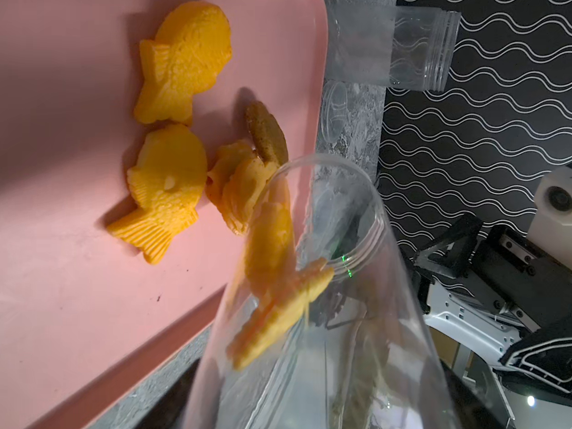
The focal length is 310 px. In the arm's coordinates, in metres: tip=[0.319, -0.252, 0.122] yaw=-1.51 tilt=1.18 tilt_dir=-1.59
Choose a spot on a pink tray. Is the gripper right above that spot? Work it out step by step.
Pink tray: at (35, 317)
Going straight down, the gripper lands at: (94, 281)
Error right in the picture ≈ -0.022 m
Error up in the picture ≈ 0.002 m
Picture right, in the arm's axes = (cos(yaw), sin(yaw)) = (cos(-1.51), sin(-1.51)) = (0.061, -0.998)
Picture up, in the arm's axes = (-sin(yaw), cos(yaw)) = (0.998, 0.061)
Move = error right × picture right + error up × picture up = -0.022 × (0.061, -0.998) + 0.002 × (0.998, 0.061) = (0.001, 0.022) m
Target = tip + move = (0.319, -0.252) + (0.001, 0.022) = (0.320, -0.230) m
Length of the move = √(0.001² + 0.022²) = 0.022 m
Lined up (within 0.02 m)? 0.022 ≥ 0.02, so no
